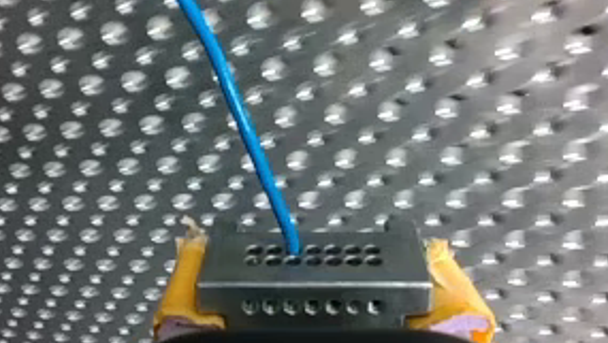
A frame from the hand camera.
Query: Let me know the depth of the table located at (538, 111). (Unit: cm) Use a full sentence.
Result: The range from the camera to the table located at (538, 111) is 21.2 cm.
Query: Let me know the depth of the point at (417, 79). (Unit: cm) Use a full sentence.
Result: The range from the camera to the point at (417, 79) is 21.6 cm.
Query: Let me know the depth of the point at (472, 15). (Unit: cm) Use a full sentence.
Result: The range from the camera to the point at (472, 15) is 19.8 cm.
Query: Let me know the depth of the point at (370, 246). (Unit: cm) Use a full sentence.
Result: The range from the camera to the point at (370, 246) is 12.0 cm.
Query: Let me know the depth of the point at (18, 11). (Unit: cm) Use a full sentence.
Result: The range from the camera to the point at (18, 11) is 24.5 cm.
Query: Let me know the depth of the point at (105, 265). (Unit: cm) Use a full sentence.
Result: The range from the camera to the point at (105, 265) is 33.1 cm.
